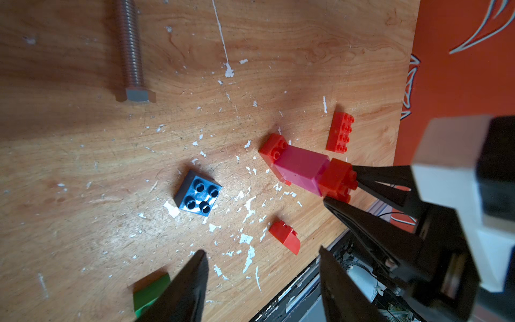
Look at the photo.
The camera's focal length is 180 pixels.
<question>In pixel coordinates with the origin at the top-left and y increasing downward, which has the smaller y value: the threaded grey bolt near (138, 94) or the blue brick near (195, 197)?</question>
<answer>The threaded grey bolt.</answer>
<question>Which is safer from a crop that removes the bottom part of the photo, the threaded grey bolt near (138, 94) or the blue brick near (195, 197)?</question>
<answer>The threaded grey bolt.</answer>
